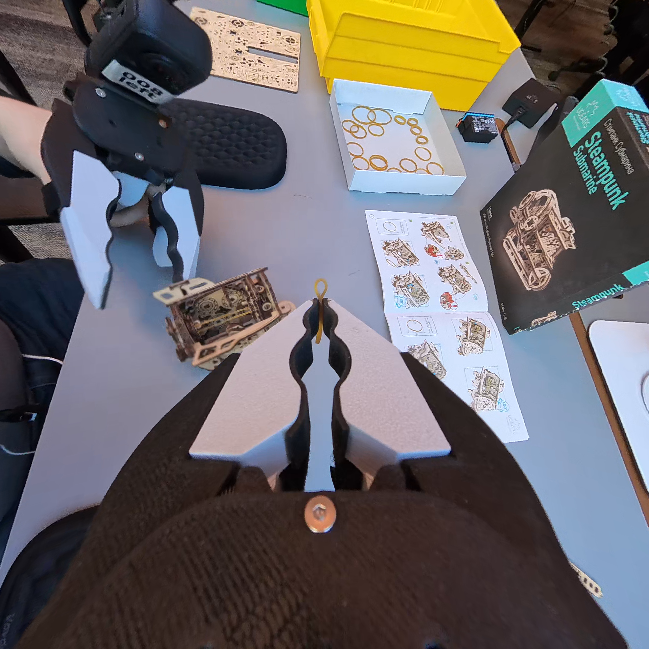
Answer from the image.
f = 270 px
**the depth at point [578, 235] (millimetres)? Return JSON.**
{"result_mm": 261}

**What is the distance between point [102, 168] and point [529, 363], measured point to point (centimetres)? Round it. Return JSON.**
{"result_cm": 46}

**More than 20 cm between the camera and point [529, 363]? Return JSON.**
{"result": true}

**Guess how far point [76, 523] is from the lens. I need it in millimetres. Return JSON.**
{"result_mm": 193}

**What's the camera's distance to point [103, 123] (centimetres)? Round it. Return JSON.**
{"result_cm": 19}

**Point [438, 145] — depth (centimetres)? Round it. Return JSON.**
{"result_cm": 44}

